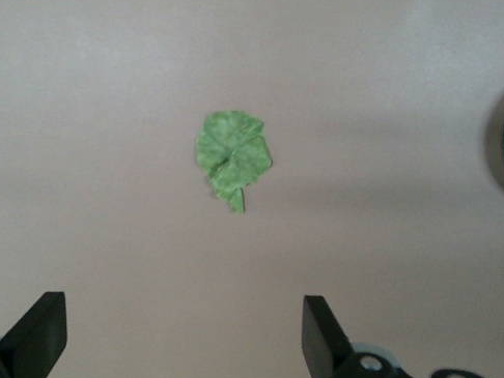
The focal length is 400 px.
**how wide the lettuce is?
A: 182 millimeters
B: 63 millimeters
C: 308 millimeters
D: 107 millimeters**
D: 107 millimeters

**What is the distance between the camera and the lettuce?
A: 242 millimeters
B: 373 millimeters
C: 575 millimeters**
C: 575 millimeters

